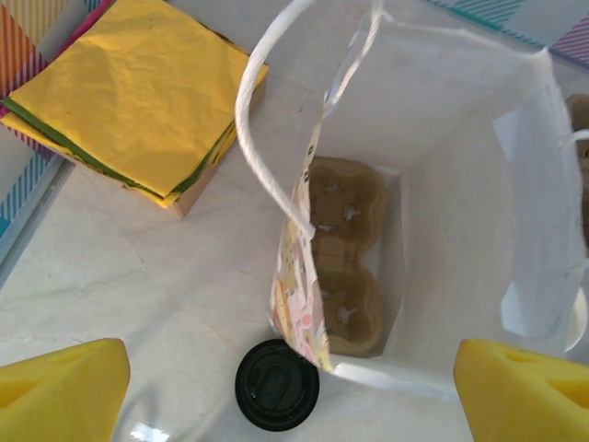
Given the gripper's current pointing direction, how far ahead of the fingertips is the bag at pixel (456,115)? Answer in a sentence.
Answer: The approach depth from the fingertips to the bag at pixel (456,115) is about 9.2 in.
Distance and direction, both horizontal and vertical, from the gripper's aim to the bag at pixel (456,115)? Answer in a sentence.
Answer: Pointing the fingers straight at the bag at pixel (456,115) calls for a shift of 5.4 in right and 0.9 in up.
Which way, and how far, should the hand shift sideways to be centered on the brown cup carrier at pixel (346,189)? Answer in a sentence.
Answer: Taken left-right from the claw, the brown cup carrier at pixel (346,189) is located 2.8 in right.
How far does the arm still need to advance before the fingertips are even with the black lid? Answer in a sentence.
Answer: Ignoring sideways offset, the black lid is ahead of the fingertips along the tool axis by 8.0 in.
